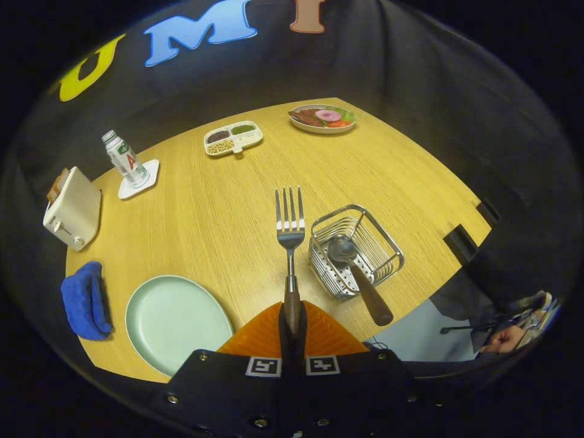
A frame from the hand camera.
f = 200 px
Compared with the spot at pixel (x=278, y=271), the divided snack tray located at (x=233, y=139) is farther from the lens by 18.1 centimeters.
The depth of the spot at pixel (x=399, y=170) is 38.6 centimeters.
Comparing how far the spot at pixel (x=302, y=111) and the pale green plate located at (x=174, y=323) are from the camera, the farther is the spot at pixel (x=302, y=111).
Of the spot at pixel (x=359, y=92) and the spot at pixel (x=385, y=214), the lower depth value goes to the spot at pixel (x=385, y=214).
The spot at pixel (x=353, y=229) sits 26.5 centimeters from the camera.
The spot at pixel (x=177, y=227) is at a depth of 32.9 centimeters.
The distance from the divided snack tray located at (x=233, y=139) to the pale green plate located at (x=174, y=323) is 47.7 centimeters.
